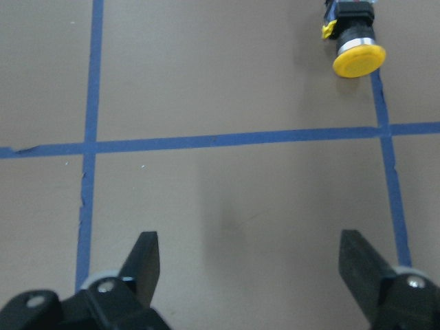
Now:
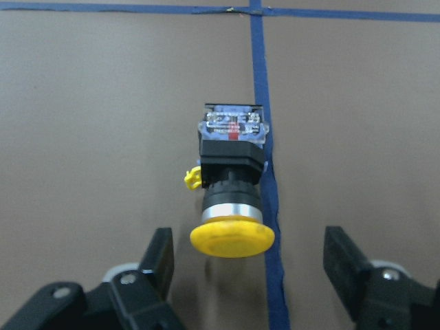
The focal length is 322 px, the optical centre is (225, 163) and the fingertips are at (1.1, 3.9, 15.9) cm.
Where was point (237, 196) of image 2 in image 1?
[361, 34]
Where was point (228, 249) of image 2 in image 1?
[357, 67]
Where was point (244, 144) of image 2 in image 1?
[364, 4]
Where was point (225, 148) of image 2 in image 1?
[353, 6]
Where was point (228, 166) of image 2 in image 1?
[354, 18]
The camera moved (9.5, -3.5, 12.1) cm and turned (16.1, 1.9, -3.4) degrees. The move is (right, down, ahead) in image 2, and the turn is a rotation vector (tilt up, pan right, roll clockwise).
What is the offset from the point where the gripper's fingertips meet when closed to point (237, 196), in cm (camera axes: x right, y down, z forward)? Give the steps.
Match in image 1: (361, 34)
Lens distortion: small
With the camera's turn undone = (361, 34) rotated by (-16.1, -1.9, 3.4) degrees = (345, 139)
Shift in x = 345 − 237 = 108 px
Pixels from centre = 345 − 225 = 120 px
Depth = (focal length × move right − pixels from centre × move ahead) ÷ shift = (322 × 9.5 − 120 × 12.1) ÷ 108 = (3059 − 1452) ÷ 108 = 1607 ÷ 108 = 14.9 cm
Right of the camera = (x − centre x) × depth ÷ focal length = (237 − 225) × 14.9 ÷ 322 = 0.6 cm
Down from the camera = (y − centre y) × depth ÷ focal length = (196 − 163) × 14.9 ÷ 322 = 1.5 cm
From the fingertips = (right, down, depth) − fingertips = (0.6, 1.5, 14.9) − (1.1, 3.9, 15.9) = (-0.5, -2.4, -1.0) cm
Is that point where the fingertips would close? no
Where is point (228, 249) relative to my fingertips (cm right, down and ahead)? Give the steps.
Match in image 1: (357, 67)
Lens distortion: small
With the camera's turn undone = (357, 67) rotated by (-16.1, -1.9, 3.4) degrees = (342, 168)
Shift in x = 342 − 228 = 114 px
Pixels from centre = 342 − 225 = 117 px
Depth = (focal length × move right − pixels from centre × move ahead) ÷ shift = (322 × 9.5 − 117 × 12.1) ÷ 114 = (3059 − 1415.7) ÷ 114 = 1643.3 ÷ 114 = 14.4 cm
Right of the camera = (x − centre x) × depth ÷ focal length = (228 − 225) × 14.4 ÷ 322 = 0.1 cm
Down from the camera = (y − centre y) × depth ÷ focal length = (249 − 163) × 14.4 ÷ 322 = 3.8 cm
From the fingertips = (right, down, depth) − fingertips = (0.1, 3.8, 14.4) − (1.1, 3.9, 15.9) = (-1.0, -0.1, -1.5) cm
Is that point where the fingertips would close? yes
